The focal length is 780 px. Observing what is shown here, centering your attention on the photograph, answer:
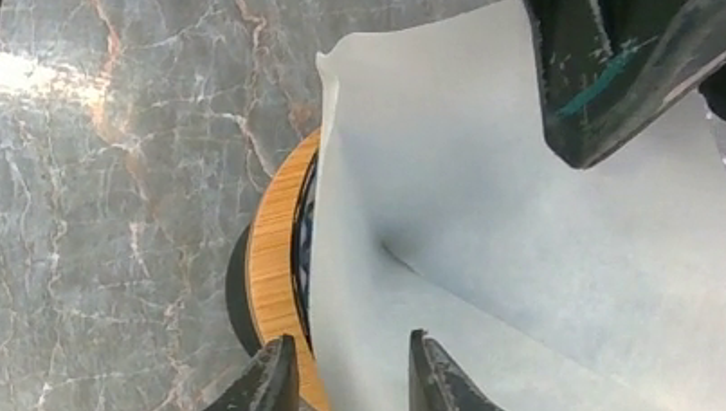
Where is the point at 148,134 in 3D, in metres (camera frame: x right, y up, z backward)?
(-0.096, 0.031, -0.350)

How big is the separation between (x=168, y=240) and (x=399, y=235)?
0.607ft

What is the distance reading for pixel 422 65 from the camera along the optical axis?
16.6cm

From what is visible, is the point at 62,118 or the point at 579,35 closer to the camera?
the point at 579,35

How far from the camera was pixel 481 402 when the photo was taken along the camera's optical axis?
0.339ft

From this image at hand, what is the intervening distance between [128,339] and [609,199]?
234 mm

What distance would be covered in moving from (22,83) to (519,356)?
0.855 ft

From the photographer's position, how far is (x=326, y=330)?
15.9cm

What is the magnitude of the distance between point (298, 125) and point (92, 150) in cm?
9.2

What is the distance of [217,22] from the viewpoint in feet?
1.198

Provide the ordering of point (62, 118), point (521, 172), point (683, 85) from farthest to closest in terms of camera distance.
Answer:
point (62, 118) > point (521, 172) > point (683, 85)

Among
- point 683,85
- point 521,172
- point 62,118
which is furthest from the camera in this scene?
point 62,118

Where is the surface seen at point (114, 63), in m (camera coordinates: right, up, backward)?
(-0.110, 0.062, -0.350)

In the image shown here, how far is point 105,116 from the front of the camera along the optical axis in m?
0.346

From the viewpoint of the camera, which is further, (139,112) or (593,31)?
(139,112)

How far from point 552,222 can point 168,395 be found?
219 mm

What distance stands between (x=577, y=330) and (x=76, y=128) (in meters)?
0.249

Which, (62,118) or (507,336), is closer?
(507,336)

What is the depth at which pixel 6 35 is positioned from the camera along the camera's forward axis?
34.0 cm

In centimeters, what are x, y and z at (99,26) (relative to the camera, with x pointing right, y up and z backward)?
(-11.7, 7.9, -35.1)

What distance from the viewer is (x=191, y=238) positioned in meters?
0.349

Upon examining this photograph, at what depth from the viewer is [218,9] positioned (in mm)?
366

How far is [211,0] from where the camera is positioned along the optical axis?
0.366 meters
